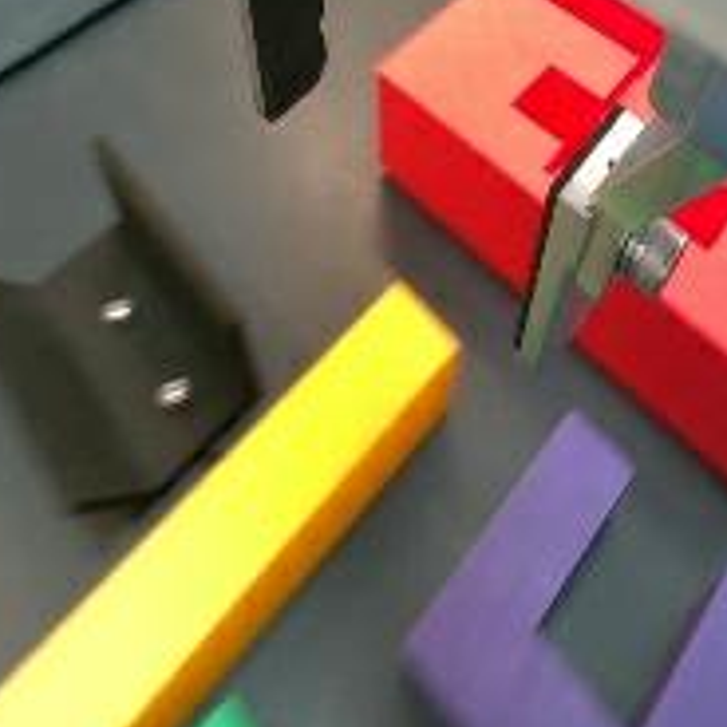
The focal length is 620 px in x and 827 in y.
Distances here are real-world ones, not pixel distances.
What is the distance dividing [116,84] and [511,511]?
326mm

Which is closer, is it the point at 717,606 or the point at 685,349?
the point at 717,606

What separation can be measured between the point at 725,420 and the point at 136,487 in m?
0.245

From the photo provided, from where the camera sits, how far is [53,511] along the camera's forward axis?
0.276 meters

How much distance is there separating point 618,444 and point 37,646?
0.254m

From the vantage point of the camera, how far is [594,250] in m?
0.117

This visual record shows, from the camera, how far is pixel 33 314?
30.4cm

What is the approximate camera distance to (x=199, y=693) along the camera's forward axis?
0.768 feet

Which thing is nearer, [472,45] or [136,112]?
[472,45]

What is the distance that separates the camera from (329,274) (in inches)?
12.79

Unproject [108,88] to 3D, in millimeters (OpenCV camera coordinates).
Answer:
(-167, -135, 397)

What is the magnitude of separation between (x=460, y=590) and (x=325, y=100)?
0.251 m

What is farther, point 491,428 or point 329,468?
point 491,428

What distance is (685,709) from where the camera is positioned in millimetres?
205

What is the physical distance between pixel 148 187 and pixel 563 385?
245mm

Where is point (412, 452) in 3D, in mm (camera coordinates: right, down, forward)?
(22, 30, 280)

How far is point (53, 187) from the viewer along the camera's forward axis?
361 mm

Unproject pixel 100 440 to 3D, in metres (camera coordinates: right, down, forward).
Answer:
(-0.114, 0.025, 0.270)

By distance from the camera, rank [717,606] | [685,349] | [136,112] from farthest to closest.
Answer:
[136,112] → [685,349] → [717,606]

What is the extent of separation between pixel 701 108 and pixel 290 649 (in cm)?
20.9

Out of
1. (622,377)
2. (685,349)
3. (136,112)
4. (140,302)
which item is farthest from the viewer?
(136,112)

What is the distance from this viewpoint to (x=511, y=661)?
0.699 feet

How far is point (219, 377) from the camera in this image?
0.965 feet
